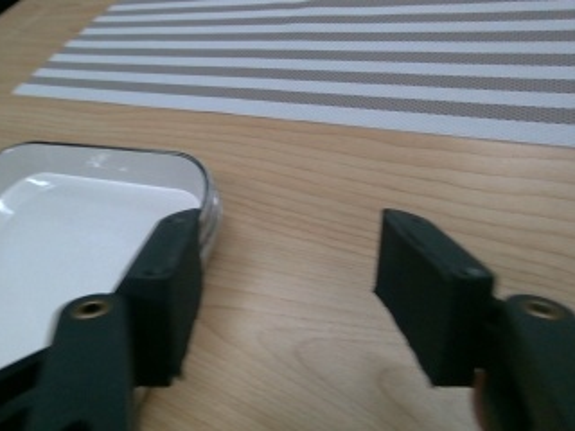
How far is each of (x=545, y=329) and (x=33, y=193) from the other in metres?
0.244

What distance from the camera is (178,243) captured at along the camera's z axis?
0.265ft

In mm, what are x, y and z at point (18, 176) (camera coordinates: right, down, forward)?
(-155, -22, 213)

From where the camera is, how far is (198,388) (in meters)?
0.141

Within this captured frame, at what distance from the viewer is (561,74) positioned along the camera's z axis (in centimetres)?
20.6

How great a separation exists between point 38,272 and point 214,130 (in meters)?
0.122

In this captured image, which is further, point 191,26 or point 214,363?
point 191,26

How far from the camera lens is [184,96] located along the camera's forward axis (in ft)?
0.859

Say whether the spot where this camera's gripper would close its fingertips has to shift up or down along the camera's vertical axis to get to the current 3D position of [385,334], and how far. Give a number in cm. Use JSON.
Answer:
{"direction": "down", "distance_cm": 3.6}

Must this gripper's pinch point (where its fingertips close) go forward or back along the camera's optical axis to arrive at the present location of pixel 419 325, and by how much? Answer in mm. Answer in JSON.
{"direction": "back", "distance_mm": 30}

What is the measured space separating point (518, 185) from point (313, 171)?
0.088m

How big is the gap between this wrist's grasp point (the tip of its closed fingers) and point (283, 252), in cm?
5.9

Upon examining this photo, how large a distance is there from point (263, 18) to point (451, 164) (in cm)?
20.5

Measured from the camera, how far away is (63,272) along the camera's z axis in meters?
0.177

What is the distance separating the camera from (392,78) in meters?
0.230

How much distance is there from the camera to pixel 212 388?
0.140 m

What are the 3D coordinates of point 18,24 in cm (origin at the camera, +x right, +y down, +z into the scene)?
(-30.7, -21.9, 42.0)

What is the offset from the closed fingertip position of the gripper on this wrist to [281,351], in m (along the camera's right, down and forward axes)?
(-0.003, 0.044, 0.032)

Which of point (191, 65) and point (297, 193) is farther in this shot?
point (191, 65)

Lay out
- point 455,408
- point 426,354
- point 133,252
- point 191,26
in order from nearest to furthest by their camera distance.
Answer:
point 426,354
point 455,408
point 133,252
point 191,26

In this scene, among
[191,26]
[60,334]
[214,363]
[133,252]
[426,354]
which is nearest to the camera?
[60,334]

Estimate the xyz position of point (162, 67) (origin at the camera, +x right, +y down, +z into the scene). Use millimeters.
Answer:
(-96, -114, 292)

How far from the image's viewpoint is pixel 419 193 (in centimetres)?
17.8

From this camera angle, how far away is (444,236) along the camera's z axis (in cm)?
8.7

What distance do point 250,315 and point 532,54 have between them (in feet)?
0.671

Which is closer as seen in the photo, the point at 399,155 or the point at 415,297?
the point at 415,297

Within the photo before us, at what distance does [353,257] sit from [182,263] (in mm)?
99
